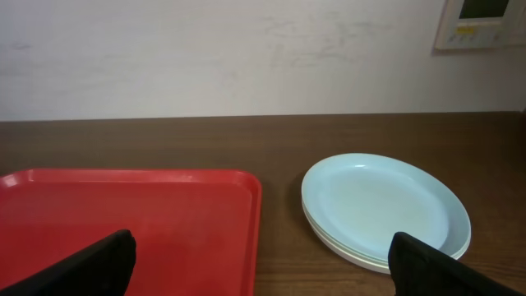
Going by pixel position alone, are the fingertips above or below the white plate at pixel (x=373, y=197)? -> below
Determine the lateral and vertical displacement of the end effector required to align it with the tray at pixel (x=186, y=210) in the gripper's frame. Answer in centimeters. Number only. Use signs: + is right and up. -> [-10.0, -15.3]
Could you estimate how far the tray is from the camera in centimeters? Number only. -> 35.6
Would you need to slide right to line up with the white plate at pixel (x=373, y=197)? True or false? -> true
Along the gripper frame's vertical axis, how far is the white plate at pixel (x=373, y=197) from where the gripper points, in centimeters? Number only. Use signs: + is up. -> -13.7
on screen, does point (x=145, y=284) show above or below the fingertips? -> below
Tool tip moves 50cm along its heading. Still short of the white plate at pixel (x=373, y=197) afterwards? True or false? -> false
